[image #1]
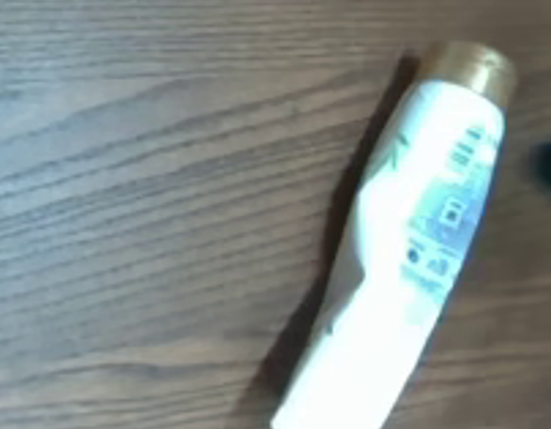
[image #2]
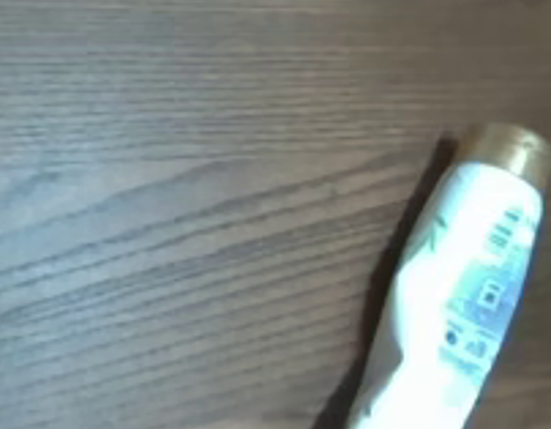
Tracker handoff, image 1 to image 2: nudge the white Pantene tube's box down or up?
Down
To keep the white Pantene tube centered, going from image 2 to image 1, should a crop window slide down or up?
Up
